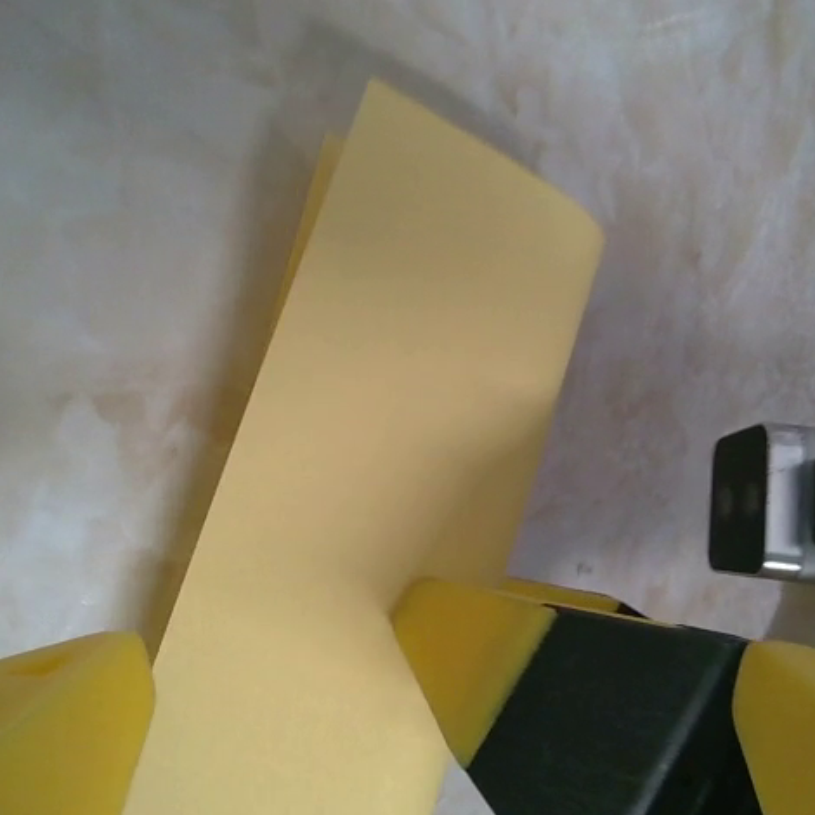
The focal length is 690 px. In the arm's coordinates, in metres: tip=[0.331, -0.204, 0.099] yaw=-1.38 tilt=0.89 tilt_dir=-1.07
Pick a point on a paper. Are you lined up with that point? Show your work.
Paper: pixel (387, 449)
Where the gripper would land, going straight down: (154, 526)
Gap right in the picture ~ 0.044 m
Gap up in the picture ~ 0.013 m
Picture right, in the arm's axes = (cos(yaw), sin(yaw)) = (cos(-1.38), sin(-1.38)) = (0.190, -0.982)
Picture up, in the arm's axes = (-sin(yaw), cos(yaw)) = (0.982, 0.190)
Move = gap right * picture right + gap up * picture up = 0.044 * (0.190, -0.982) + 0.013 * (0.982, 0.190) = (0.021, -0.041) m
New position = tip + move = (0.331, -0.204) + (0.021, -0.041) = (0.352, -0.245) m
Distance to move = sqrt(0.021**2 + (-0.041)**2) = 0.046 m
Lined up (within 0.02 m)? 0.046 >= 0.02, so no
